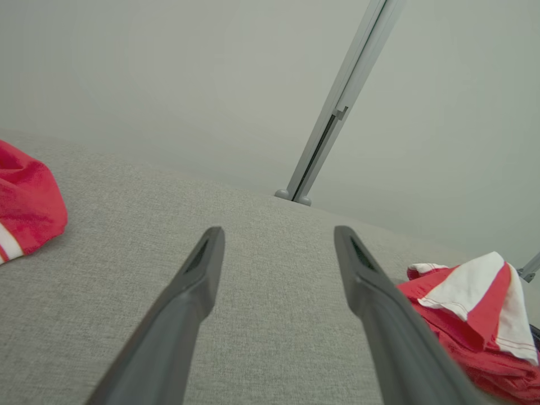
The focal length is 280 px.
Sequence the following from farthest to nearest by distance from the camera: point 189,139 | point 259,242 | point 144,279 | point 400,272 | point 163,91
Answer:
point 189,139
point 163,91
point 400,272
point 259,242
point 144,279

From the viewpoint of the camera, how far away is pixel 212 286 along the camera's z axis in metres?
0.086

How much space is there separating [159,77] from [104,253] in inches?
20.83

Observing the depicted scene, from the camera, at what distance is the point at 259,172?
0.768 meters

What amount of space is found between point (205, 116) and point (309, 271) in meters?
0.520

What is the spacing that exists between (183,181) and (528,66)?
34.45 inches

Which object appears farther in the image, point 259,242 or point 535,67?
point 535,67

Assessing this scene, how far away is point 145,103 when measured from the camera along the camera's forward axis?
660mm

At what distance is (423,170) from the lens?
0.789 meters

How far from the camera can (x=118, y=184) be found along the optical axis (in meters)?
0.322

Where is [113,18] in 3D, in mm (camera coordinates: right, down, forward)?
(-313, -367, 573)

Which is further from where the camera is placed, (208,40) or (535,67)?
(535,67)

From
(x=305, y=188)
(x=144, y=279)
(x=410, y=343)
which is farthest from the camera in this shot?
(x=305, y=188)

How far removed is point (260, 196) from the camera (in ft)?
1.450

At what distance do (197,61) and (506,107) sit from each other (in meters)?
0.797

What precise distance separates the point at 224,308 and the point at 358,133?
63.3 cm

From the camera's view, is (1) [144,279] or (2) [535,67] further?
(2) [535,67]

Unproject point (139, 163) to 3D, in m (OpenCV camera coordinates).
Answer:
(-0.180, -0.053, 0.397)

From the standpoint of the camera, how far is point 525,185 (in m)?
0.830

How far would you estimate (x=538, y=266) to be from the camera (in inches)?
38.86

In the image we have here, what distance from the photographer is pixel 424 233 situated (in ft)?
2.964

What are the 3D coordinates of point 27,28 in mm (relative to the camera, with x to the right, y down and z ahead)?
(-486, -350, 569)

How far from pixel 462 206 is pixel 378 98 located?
47.9 cm
